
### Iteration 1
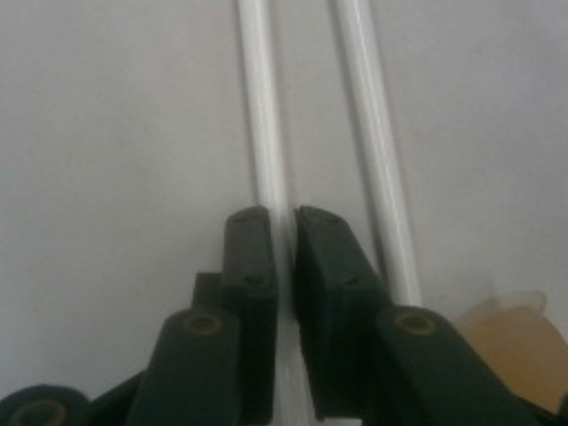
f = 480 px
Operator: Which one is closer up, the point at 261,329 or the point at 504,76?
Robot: point at 261,329
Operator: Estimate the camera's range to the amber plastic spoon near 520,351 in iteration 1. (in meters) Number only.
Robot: 0.10
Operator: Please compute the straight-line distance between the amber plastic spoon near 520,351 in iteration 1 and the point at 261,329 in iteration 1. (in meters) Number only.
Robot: 0.05

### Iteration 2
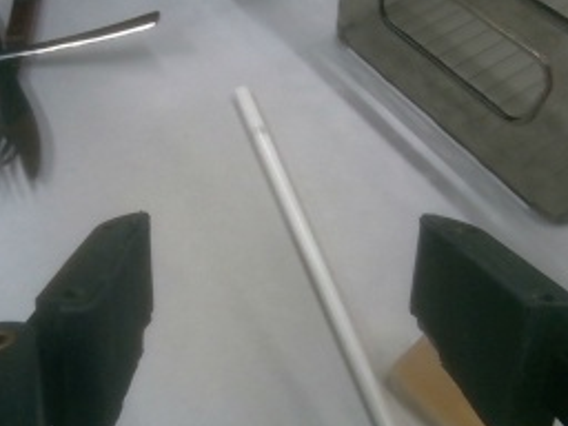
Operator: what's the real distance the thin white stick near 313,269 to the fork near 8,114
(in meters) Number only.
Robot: 0.17
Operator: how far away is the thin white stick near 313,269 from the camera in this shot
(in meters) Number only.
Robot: 0.20
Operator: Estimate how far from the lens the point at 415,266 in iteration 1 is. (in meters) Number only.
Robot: 0.11
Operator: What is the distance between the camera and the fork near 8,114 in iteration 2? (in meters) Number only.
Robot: 0.23

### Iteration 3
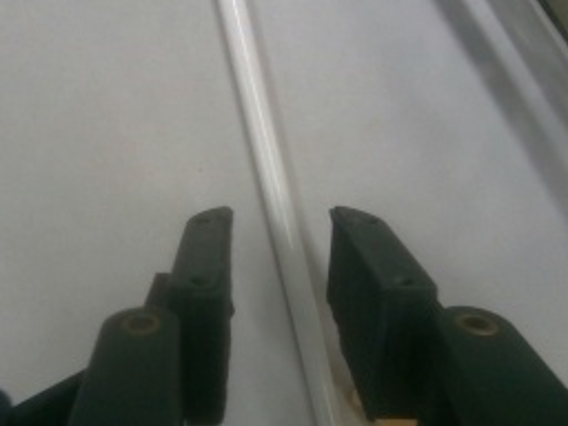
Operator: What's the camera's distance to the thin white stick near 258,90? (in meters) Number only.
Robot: 0.13
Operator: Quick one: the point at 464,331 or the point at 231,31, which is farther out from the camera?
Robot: point at 231,31
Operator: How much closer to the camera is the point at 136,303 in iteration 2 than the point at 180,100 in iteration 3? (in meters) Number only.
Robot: 0.04

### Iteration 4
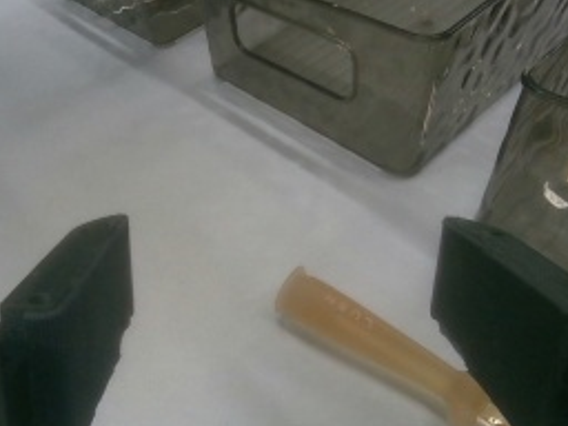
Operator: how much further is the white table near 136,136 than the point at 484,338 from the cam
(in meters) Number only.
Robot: 0.19
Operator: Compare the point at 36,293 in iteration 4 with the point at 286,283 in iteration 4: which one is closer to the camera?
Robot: point at 36,293 in iteration 4
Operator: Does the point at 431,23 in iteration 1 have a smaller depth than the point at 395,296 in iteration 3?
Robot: No

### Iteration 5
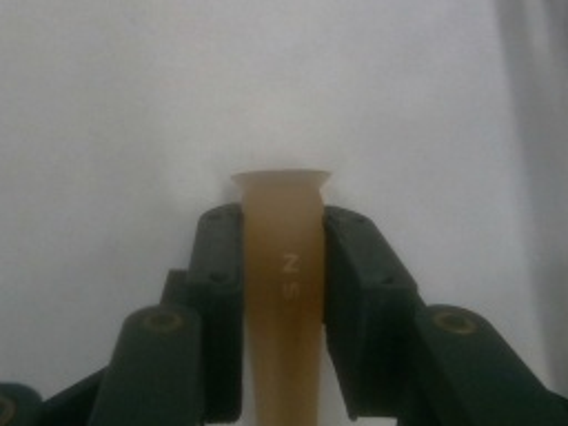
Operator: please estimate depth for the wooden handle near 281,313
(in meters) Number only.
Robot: 0.09
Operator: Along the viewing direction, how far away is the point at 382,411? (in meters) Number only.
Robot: 0.08
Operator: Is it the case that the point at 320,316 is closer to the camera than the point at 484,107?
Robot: Yes

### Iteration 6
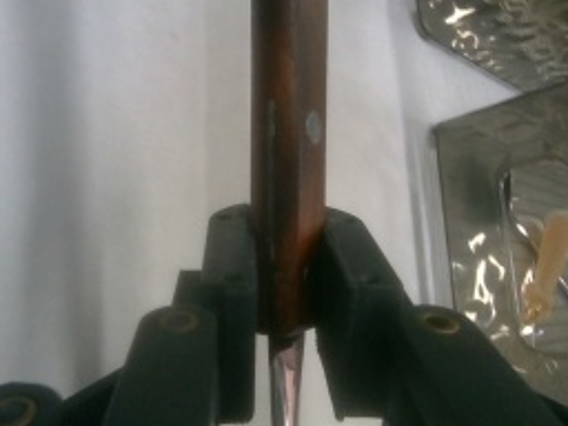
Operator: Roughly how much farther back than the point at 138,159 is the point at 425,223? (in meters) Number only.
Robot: 0.11
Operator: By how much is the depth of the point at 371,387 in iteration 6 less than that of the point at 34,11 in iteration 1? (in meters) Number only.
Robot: 0.04
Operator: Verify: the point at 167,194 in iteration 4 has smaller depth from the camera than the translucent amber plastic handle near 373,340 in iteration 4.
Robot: No
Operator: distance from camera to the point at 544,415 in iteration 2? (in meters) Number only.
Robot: 0.07
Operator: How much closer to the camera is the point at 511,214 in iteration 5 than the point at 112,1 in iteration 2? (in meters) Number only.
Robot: 0.16
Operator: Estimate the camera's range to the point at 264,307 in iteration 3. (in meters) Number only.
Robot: 0.12
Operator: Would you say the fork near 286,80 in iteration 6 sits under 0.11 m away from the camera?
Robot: Yes
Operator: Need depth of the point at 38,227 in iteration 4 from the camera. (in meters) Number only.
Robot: 0.23
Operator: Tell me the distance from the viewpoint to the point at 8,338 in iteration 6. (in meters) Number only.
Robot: 0.11
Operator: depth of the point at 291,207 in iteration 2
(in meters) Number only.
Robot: 0.21
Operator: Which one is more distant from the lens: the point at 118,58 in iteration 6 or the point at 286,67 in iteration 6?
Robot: point at 118,58 in iteration 6
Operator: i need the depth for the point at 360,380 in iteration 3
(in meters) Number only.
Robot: 0.08
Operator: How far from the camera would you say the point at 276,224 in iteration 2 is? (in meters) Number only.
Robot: 0.21
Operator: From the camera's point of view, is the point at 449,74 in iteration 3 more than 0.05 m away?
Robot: Yes
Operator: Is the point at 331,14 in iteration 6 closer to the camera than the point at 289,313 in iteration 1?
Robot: No
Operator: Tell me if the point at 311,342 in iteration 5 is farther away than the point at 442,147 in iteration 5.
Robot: No
